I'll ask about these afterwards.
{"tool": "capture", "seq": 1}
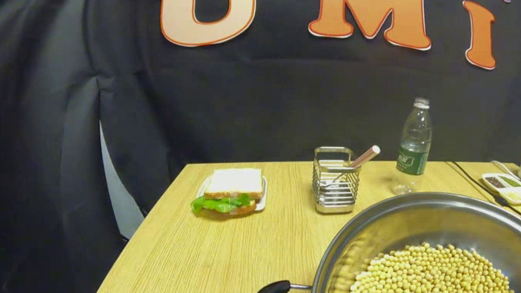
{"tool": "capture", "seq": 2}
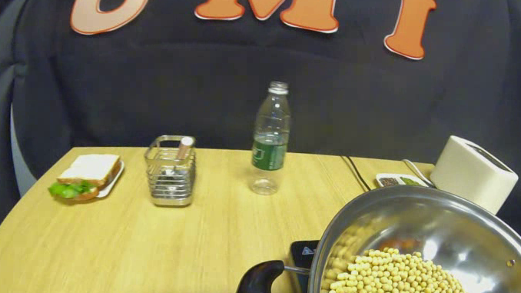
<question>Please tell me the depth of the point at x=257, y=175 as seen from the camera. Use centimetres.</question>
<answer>Maybe 47 centimetres.</answer>
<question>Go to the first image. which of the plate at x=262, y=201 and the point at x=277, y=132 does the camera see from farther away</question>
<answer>I'd go with the point at x=277, y=132.</answer>
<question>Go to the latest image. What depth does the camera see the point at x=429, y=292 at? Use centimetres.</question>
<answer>Maybe 14 centimetres.</answer>
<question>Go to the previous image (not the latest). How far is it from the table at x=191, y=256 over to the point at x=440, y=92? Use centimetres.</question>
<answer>About 84 centimetres.</answer>
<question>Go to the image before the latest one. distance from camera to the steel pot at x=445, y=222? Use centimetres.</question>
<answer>Around 21 centimetres.</answer>
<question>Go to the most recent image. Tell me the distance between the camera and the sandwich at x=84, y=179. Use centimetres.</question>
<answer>38 centimetres, roughly.</answer>
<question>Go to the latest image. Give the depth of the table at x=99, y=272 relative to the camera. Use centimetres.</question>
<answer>Close to 25 centimetres.</answer>
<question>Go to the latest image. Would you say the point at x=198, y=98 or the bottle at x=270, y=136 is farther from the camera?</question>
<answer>The point at x=198, y=98 is the farther one.</answer>
